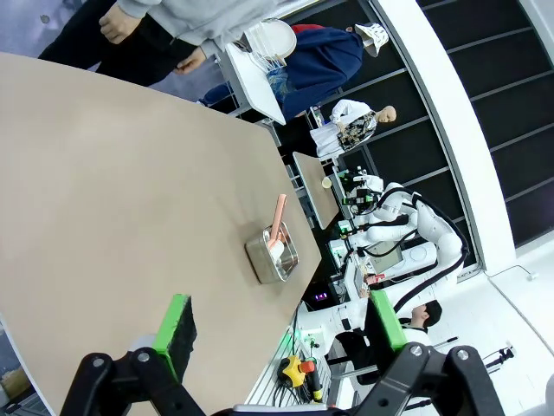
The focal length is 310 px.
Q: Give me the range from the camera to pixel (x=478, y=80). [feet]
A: 11.7 ft.
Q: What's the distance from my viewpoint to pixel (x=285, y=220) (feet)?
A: 3.4 ft.
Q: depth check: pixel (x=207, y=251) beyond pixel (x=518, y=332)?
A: No.
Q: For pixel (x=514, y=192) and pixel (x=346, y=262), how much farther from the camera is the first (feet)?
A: 4.2 ft.
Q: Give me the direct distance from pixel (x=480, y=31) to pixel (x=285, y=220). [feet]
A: 15.2 ft.
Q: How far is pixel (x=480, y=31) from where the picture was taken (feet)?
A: 11.0 ft.
